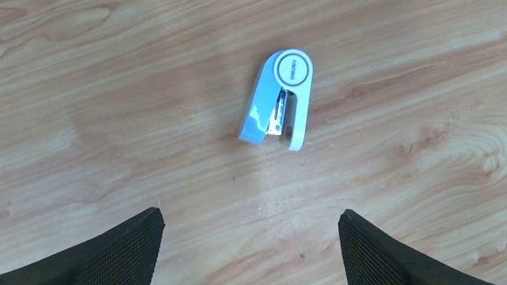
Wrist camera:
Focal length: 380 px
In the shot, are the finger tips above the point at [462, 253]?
Yes.
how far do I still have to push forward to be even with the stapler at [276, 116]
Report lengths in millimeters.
106 millimeters.
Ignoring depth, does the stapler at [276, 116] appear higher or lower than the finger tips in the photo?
Higher.
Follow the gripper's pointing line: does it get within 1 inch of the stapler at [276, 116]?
No.
